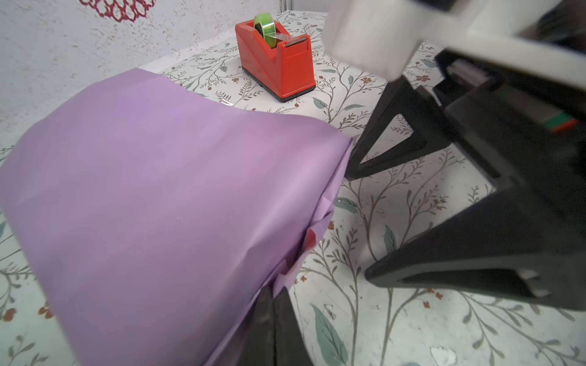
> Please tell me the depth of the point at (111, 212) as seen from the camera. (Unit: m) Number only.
0.118
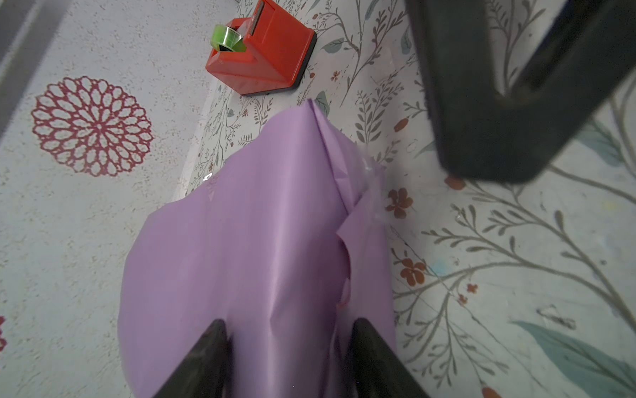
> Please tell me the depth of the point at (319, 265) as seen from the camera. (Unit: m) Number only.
0.085
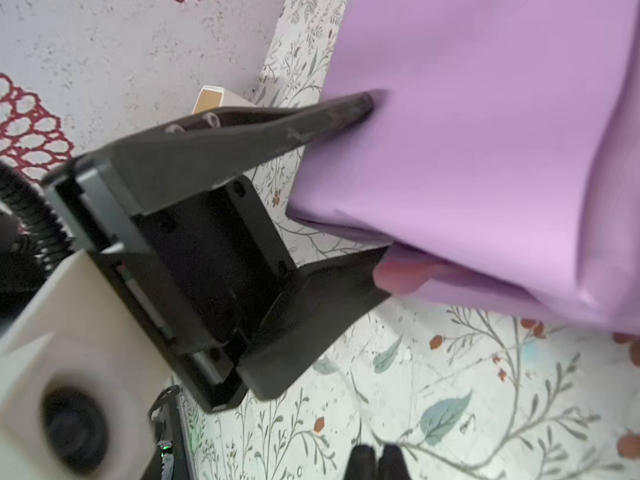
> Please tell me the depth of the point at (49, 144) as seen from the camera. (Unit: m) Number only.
0.586
